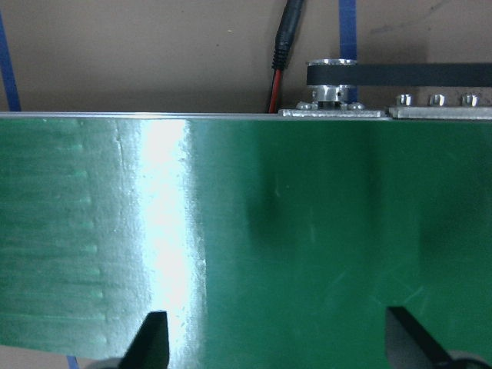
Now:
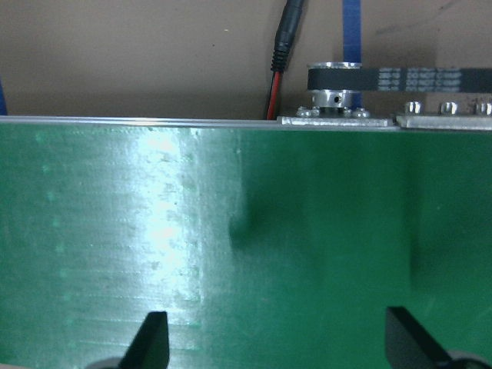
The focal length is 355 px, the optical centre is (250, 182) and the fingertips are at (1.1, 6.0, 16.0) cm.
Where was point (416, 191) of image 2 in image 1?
[409, 177]
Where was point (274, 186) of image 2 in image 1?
[278, 174]
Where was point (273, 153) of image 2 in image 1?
[275, 142]
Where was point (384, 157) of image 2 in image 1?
[378, 145]
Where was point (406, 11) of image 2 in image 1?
[398, 12]
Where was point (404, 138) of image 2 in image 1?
[396, 127]
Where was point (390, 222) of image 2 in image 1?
[387, 209]
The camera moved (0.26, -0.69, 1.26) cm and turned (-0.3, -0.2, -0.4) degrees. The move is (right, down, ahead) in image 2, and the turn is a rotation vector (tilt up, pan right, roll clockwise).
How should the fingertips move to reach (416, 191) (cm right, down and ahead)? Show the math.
Same point in image 1: (409, 177)
Lens distortion: small
With the camera's turn undone = (409, 177) rotated by (0.3, 0.2, 0.4) degrees = (411, 176)
Disparity in y = 176 − 191 = -15 px
Pixels from centre = 176 − 182 = -6 px
Depth = (focal length × move down − pixels from centre × move ahead) ÷ disparity = (355 × (-0.69) − (-6) × 1.26) ÷ (-15) = (-244.95 − (-7.56)) ÷ (-15) = -237.39 ÷ (-15) = 15.8 cm
Right of the camera = (x − centre x) × depth ÷ focal length = (416 − 250) × 15.8 ÷ 355 = 7.4 cm
Down from the camera = (y − centre y) × depth ÷ focal length = (191 − 182) × 15.8 ÷ 355 = 0.4 cm
From the fingertips = (right, down, depth) − fingertips = (7.4, 0.4, 15.8) − (1.1, 6.0, 16.0) = (6.3, -5.6, -0.2) cm
Between the fingers? no
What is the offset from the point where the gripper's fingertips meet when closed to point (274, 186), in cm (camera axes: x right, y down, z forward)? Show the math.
Same point in image 1: (278, 174)
Lens distortion: small
With the camera's turn undone = (278, 174) rotated by (0.3, 0.2, 0.4) degrees = (279, 172)
Disparity in y = 172 − 186 = -14 px
Pixels from centre = 172 − 182 = -10 px
Depth = (focal length × move down − pixels from centre × move ahead) ÷ disparity = (355 × (-0.69) − (-10) × 1.26) ÷ (-14) = (-244.95 − (-12.6)) ÷ (-14) = -232.35 ÷ (-14) = 16.6 cm
Right of the camera = (x − centre x) × depth ÷ focal length = (274 − 250) × 16.6 ÷ 355 = 1.1 cm
Down from the camera = (y − centre y) × depth ÷ focal length = (186 − 182) × 16.6 ÷ 355 = 0.2 cm
From the fingertips = (right, down, depth) − fingertips = (1.1, 0.2, 16.6) − (1.1, 6.0, 16.0) = (0.0, -5.8, 0.6) cm
Between the fingers? no
